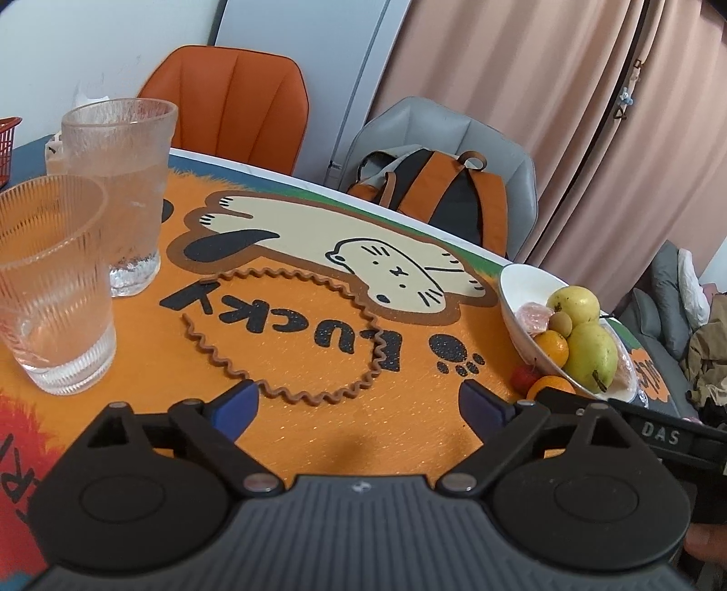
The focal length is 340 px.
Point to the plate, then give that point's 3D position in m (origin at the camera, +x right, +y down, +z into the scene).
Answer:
(516, 296), at (0.169, -0.007, 0.338)

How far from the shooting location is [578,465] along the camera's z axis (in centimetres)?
5.7

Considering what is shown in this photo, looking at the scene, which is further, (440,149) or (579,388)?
(440,149)

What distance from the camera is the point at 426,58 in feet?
3.602

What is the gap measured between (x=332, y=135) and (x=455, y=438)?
93.6 cm

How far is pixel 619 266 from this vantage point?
1511mm

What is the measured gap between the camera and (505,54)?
40.15 inches

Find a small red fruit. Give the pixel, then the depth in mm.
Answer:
(525, 378), 252 mm

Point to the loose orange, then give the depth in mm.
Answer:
(550, 387), 203 mm

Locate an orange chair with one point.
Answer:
(232, 105)

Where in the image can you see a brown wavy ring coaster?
[282,337]

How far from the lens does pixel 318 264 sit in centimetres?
30.2

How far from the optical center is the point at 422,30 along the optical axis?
1017mm

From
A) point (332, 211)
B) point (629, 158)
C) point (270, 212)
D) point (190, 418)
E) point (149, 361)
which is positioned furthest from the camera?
point (629, 158)

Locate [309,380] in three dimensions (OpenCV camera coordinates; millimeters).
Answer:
(-31, 48, 206)

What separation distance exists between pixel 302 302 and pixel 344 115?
0.831 metres

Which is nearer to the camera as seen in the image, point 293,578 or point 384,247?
point 293,578

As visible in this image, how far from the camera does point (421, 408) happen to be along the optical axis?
8.56 inches

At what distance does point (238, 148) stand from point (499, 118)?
1.064m

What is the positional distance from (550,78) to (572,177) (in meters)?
0.469

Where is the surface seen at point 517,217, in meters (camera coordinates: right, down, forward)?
(0.368, -0.200, 0.712)

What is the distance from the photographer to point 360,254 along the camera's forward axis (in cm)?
33.9

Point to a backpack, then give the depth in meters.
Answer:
[436, 191], 0.657 meters
